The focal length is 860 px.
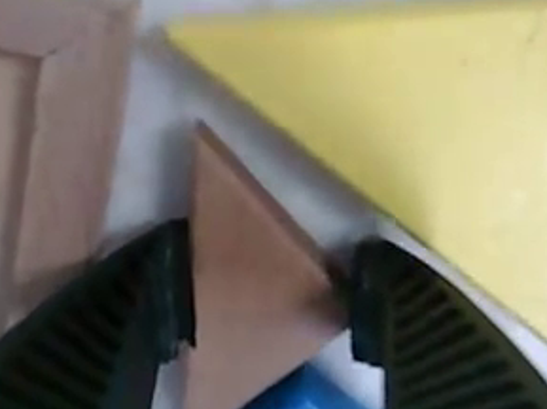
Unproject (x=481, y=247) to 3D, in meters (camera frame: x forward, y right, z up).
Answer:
(0.127, 0.030, -0.006)

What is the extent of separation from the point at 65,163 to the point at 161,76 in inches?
0.79

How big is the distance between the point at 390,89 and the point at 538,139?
2.1cm

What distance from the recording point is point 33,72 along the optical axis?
0.126 metres

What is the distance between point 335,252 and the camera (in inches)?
5.53

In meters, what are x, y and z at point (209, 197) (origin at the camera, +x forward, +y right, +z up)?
(0.127, -0.010, 0.001)

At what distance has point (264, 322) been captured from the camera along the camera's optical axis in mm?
135

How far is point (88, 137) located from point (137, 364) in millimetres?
36

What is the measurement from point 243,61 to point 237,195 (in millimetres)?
21

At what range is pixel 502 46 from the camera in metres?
0.114

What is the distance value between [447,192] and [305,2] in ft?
0.111

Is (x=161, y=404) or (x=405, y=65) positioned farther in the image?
(x=161, y=404)

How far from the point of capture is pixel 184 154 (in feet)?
0.432

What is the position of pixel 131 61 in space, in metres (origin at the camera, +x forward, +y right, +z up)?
(0.125, -0.021, 0.021)

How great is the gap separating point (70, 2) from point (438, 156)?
0.056 meters

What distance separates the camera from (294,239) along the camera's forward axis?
0.130 metres

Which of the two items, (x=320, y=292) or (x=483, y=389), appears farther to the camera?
(x=320, y=292)

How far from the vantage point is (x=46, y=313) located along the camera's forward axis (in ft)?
0.354

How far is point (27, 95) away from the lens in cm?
12.7

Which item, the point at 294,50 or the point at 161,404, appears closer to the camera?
the point at 294,50

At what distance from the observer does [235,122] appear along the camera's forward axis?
5.13 inches
